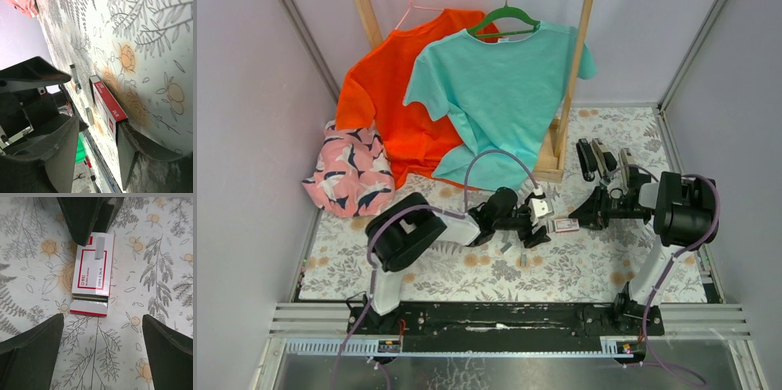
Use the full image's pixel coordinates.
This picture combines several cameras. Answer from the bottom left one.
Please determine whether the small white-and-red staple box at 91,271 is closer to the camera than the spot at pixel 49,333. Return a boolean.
false
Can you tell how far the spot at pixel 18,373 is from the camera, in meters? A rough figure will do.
The distance between the lens and the spot at pixel 18,373 is 0.08 meters.
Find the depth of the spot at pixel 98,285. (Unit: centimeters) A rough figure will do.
The camera is separated from the spot at pixel 98,285 by 18 centimeters.
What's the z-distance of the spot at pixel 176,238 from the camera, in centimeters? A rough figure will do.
From the lens, the spot at pixel 176,238 is about 20 centimeters away.
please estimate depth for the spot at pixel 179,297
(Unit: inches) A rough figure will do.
Along the camera's viewing axis, the spot at pixel 179,297 is 7 inches out.
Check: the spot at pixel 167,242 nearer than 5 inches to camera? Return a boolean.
false
